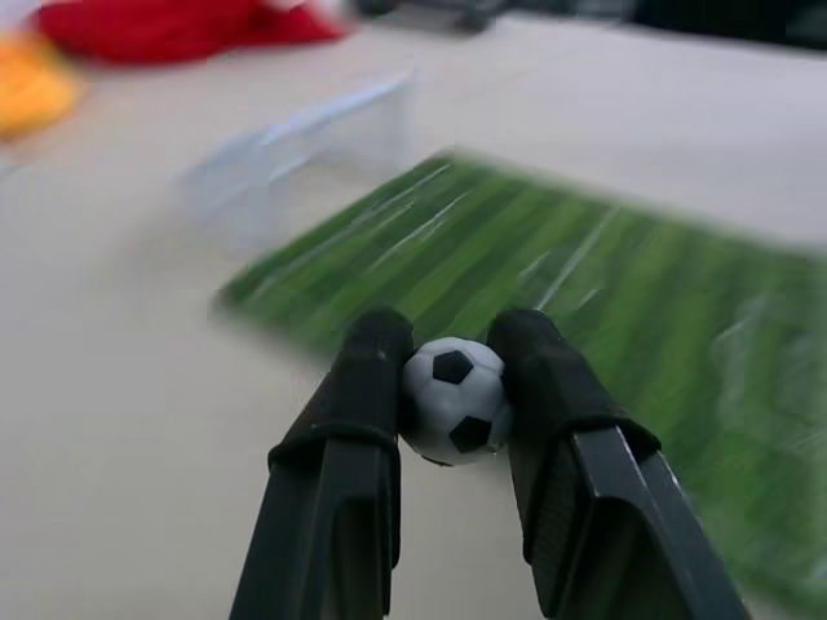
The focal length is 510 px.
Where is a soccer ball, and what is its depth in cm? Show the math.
Pixel: (454, 399)
Edges: (454, 465), (458, 339)
Size in pixels = √((458 − 454)² + (465 − 339)²) = 126 px
Actual size ≈ 2.0 cm
Depth = focal length × actual size ÷ size in pixels = 510 × 2.0 ÷ 126 = 8.1 cm
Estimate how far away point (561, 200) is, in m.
0.311
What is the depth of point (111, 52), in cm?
48.9
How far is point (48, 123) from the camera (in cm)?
41.9
